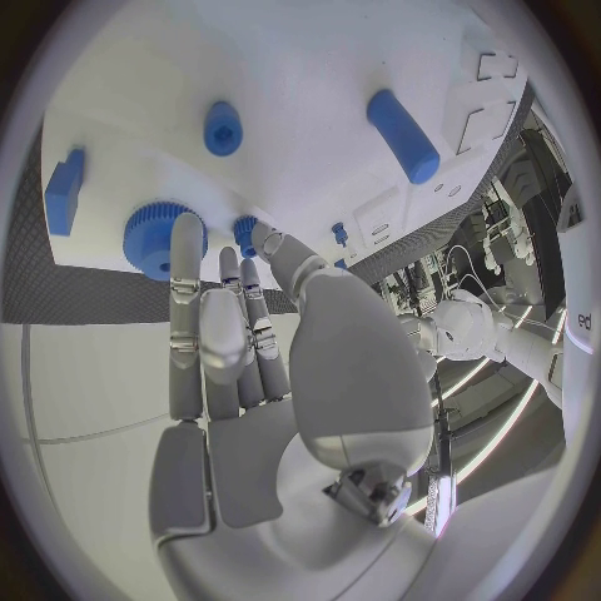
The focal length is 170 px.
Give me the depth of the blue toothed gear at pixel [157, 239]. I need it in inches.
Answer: Close to 3.1 in.
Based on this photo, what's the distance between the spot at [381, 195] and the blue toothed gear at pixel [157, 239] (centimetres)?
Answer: Roughly 18.5 cm in a straight line.
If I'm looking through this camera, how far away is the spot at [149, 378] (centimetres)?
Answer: It's about 73.3 cm away.
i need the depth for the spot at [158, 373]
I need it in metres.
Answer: It's 0.789 m away.
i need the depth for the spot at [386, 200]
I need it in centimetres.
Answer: I'd say 14.9 cm.
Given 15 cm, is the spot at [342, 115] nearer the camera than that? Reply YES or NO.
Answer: YES
